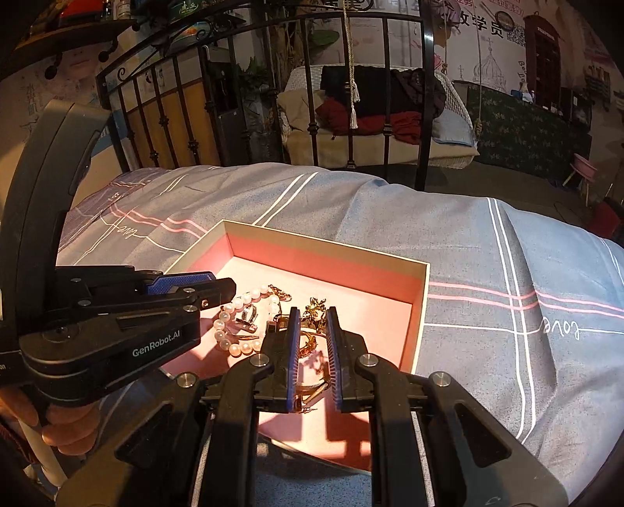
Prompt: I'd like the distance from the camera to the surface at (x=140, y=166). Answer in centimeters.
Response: Approximately 83.6 cm.

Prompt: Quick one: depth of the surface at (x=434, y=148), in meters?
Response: Approximately 1.010 m.

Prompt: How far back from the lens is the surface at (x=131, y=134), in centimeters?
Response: Approximately 73.9 cm.

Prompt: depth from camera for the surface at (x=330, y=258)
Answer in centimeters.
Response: Approximately 20.3 cm.

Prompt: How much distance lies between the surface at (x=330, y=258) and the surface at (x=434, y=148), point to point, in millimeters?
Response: Approximately 1138 mm.

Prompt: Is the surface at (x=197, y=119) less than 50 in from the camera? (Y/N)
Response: Y.

